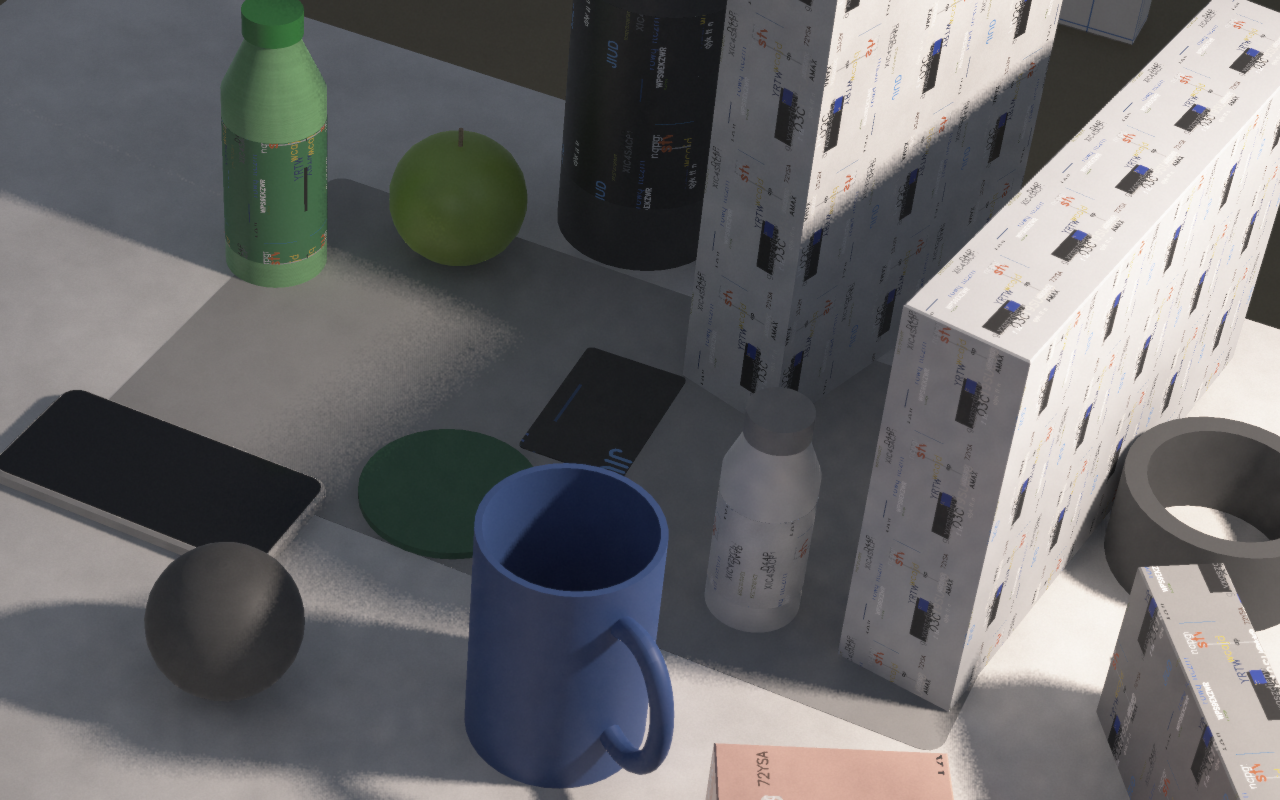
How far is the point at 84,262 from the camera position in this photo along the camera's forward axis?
1.29 metres

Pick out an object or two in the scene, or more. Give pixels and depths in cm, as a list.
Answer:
- phone (156, 478): 115.5 cm
- bottle (765, 514): 107.6 cm

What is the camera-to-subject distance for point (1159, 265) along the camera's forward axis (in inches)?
42.45

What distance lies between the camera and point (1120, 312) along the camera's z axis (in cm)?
105.4

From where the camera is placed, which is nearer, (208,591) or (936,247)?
(208,591)

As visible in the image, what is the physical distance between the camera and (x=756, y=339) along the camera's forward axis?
3.949 ft

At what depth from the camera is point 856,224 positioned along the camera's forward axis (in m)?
1.19

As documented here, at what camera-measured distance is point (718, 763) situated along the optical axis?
980 millimetres

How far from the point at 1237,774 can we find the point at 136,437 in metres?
0.53

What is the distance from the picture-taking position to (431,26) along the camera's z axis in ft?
9.38

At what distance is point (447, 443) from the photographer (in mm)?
1196

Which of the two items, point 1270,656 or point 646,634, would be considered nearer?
point 646,634

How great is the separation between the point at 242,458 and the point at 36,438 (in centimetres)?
9.6

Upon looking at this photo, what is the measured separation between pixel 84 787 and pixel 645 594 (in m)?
0.24

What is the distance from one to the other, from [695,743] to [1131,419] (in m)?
0.26

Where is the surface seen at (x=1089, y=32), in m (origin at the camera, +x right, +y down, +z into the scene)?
(0.531, -0.434, 2.962)

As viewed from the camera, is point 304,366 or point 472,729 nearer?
point 472,729

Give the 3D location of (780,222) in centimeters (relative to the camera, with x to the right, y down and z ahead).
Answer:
(6.5, -8.2, 115.5)
